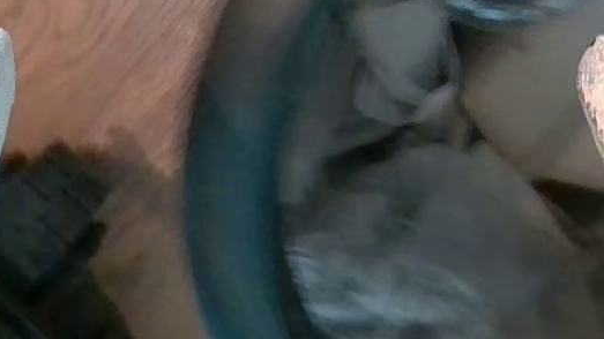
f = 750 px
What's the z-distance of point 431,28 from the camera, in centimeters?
31.0 cm
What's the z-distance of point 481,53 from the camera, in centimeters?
30.8 cm
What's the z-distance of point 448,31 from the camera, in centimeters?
31.4 cm
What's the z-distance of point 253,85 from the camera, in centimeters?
13.5 cm
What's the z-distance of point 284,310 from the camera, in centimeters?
15.9 cm
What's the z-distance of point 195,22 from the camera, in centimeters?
47.5 cm
